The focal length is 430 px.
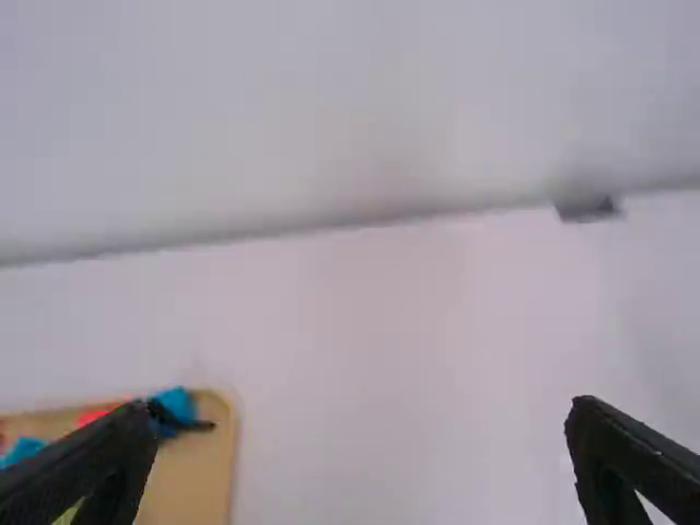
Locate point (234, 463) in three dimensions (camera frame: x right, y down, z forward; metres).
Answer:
(-0.096, 0.151, 0.327)

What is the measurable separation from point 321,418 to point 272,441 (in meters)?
0.041

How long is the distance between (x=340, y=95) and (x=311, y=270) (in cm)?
17.3

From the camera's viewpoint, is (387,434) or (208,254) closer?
(387,434)

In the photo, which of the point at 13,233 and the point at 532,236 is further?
the point at 13,233

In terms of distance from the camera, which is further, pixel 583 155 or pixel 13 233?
pixel 13 233

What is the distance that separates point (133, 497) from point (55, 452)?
0.080 ft

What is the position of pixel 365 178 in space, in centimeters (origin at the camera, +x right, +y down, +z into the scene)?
(0.7, -9.5, 46.4)

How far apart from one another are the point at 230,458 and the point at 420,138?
1.107 feet

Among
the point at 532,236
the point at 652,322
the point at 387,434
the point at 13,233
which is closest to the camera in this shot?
the point at 387,434

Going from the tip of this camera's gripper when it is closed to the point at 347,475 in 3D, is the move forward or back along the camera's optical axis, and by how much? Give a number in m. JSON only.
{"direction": "forward", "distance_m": 0.217}

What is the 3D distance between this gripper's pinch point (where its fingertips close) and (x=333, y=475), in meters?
0.250

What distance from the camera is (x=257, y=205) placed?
0.484 metres

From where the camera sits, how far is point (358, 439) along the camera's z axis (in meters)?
0.328

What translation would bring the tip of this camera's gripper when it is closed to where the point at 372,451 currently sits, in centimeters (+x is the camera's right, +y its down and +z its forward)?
(0.9, 10.5, 22.6)

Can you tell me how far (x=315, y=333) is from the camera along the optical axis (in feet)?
1.291

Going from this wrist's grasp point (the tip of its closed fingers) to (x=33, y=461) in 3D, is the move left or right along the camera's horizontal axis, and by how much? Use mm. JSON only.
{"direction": "left", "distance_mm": 51}

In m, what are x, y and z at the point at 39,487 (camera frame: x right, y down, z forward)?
(-0.047, 0.033, 0.062)

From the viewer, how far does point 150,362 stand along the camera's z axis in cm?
39.3

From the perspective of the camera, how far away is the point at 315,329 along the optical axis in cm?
39.6

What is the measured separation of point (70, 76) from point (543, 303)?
468 mm

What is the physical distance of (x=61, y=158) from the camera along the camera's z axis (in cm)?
43.1

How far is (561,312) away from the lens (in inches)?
14.89

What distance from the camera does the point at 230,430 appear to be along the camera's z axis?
0.337m

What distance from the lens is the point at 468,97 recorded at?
0.403 m

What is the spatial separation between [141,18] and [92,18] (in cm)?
3.9

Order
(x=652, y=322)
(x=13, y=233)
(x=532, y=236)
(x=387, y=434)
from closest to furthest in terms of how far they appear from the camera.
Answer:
(x=387, y=434) → (x=652, y=322) → (x=532, y=236) → (x=13, y=233)
